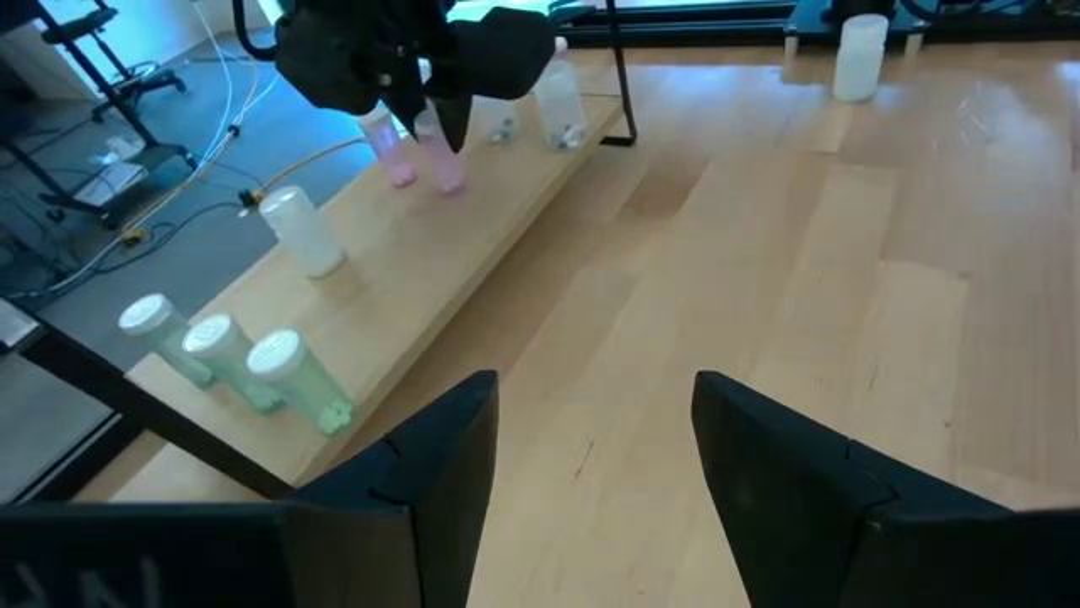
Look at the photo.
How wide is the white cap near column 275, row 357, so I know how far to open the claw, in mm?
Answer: 27
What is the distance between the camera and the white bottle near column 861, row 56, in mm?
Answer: 442
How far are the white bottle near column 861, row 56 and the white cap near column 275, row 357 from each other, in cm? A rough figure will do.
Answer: 49
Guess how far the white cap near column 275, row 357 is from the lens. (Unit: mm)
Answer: 259
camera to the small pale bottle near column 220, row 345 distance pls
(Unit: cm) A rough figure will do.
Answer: 28
